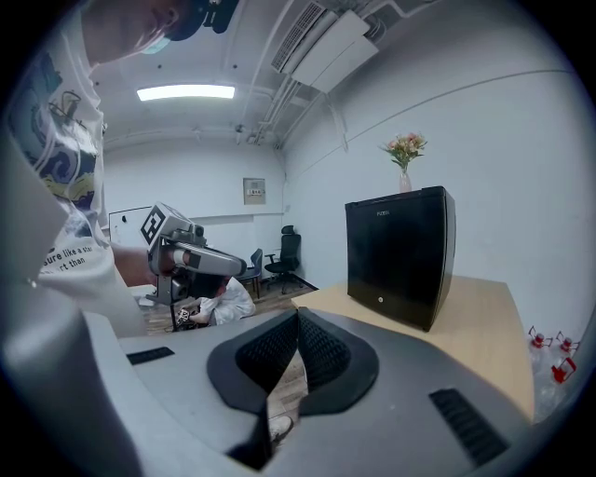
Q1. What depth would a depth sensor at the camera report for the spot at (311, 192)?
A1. 222 centimetres

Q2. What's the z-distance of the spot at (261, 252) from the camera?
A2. 222 centimetres

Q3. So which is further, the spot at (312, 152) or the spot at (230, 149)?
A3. the spot at (230, 149)

